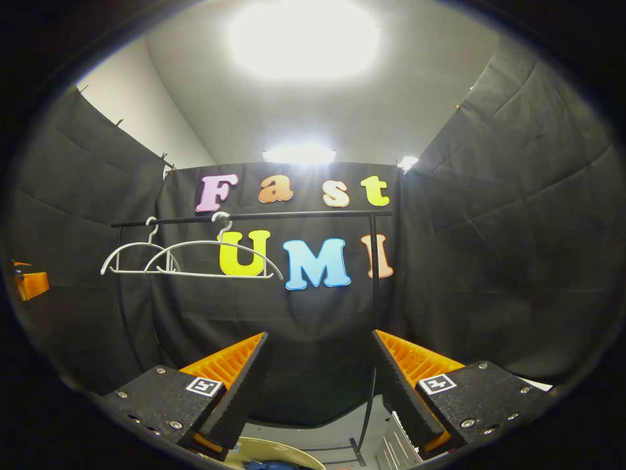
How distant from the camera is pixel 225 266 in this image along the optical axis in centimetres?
106.1

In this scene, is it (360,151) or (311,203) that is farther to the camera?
(360,151)

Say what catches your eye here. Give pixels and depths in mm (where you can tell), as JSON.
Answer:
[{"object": "clothes", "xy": [267, 465]}, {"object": "rail", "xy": [252, 217], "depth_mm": 531}]

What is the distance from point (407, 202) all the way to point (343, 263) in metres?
0.64

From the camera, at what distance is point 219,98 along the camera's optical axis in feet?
5.23

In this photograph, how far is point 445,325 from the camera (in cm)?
70.3

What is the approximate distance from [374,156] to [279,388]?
3.22m

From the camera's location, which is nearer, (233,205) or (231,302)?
(231,302)

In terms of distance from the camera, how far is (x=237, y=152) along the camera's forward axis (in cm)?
264.3

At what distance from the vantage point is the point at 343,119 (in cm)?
208.7

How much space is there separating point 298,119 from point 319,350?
8.201ft

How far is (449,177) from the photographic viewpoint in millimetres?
797

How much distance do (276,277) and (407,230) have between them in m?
0.83

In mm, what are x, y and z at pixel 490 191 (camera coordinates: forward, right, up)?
(540, 638, 186)

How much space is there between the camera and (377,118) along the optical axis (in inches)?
79.78

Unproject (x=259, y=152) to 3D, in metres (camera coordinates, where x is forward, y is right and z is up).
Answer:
(2.704, -0.763, 1.331)

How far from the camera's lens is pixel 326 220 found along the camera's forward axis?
122.6cm

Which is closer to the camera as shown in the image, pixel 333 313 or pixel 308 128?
pixel 333 313
